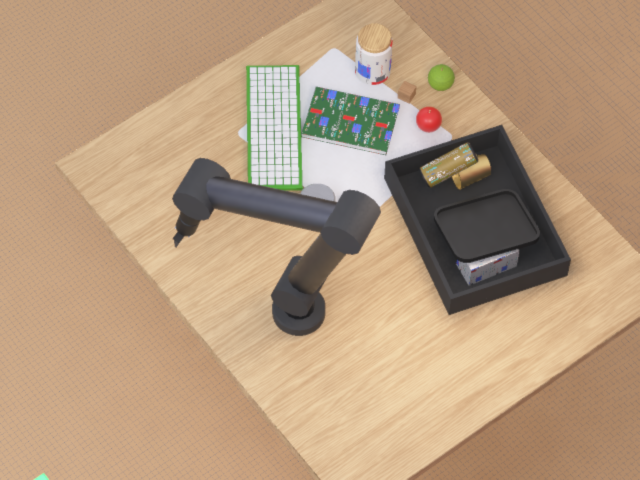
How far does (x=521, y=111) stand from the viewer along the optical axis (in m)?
6.352

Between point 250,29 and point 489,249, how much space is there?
1.504 meters

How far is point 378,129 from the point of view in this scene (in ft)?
18.053

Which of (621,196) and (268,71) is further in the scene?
(621,196)

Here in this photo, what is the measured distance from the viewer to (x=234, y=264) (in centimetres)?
532.0

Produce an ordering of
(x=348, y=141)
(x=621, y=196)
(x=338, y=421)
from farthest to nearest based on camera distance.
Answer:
1. (x=621, y=196)
2. (x=348, y=141)
3. (x=338, y=421)

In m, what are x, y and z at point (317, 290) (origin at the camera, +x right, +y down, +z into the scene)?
(-0.006, 0.113, 5.128)

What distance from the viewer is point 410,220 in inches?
209.75

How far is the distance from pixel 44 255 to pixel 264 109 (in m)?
0.895

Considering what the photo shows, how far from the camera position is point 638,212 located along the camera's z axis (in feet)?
20.295

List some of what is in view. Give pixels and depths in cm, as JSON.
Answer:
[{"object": "can", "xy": [449, 165], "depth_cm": 532.9}, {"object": "jar", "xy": [373, 54], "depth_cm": 547.9}]

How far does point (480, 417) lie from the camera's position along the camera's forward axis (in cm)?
512.3

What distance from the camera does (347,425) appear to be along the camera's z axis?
5108mm

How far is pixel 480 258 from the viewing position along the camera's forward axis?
522.3cm

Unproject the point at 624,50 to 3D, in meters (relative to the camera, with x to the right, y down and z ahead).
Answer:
(0.862, -0.536, 6.466)

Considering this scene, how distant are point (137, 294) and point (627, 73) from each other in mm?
1531

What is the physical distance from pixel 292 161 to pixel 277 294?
1.502 feet

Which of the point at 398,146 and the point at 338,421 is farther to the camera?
the point at 398,146
